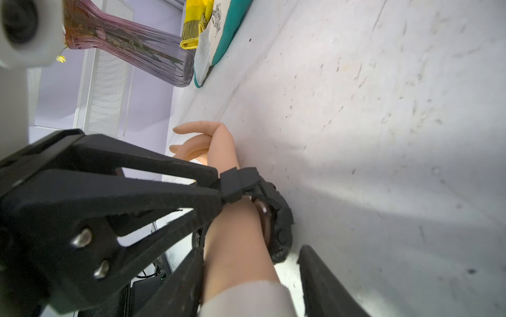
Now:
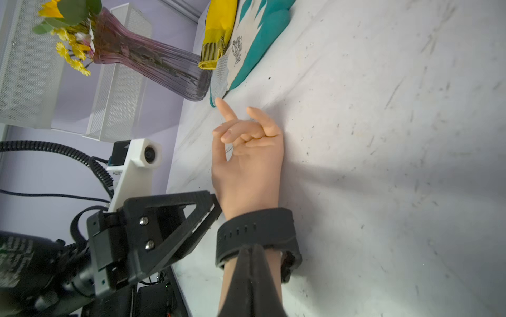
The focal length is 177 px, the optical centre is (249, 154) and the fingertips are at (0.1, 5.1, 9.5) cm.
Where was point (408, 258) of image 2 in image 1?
[409, 195]
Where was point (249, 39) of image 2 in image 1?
[227, 2]
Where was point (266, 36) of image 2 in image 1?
out of view
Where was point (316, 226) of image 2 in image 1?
[302, 184]
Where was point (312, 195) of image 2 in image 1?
[297, 150]
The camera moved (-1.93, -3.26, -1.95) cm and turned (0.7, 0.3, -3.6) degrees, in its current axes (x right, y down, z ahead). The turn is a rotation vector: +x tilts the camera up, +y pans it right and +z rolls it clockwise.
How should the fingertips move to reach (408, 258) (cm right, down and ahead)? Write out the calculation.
Match in image 1: (409, 195)
Lens distortion: small, but non-square pixels can throw off triangulation
Depth ≈ 10.4 cm
Right of the camera ≈ 9.4 cm
Down from the camera ≈ 5.7 cm
From the fingertips = (right, down, depth) - fingertips = (9.4, 5.7, 10.4) - (0.1, 5.1, 9.5) = (9.3, 0.6, 0.9) cm
Between the fingers? no
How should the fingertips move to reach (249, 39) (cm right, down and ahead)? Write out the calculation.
Match in image 1: (227, 2)
Lens distortion: small
Corrected for the turn = (227, 2) rotated by (-0.7, -0.3, 3.6) degrees = (236, 5)
Disparity in y = 5 - 39 = -34 px
Pixels from centre = 5 - 154 = -149 px
Depth = (focal length * move down - pixels from centre * move ahead) / disparity = (177 * (-3.26) - (-149) * (-1.95)) / (-34) = (-577.02 - 290.55) / (-34) = -867.57 / (-34) = 25.5 cm
Right of the camera ≈ 0.0 cm
Down from the camera ≈ -15.4 cm
From the fingertips = (right, down, depth) - fingertips = (0.0, -15.4, 25.5) - (0.1, 5.1, 9.5) = (-0.1, -20.5, 16.0) cm
Between the fingers? no
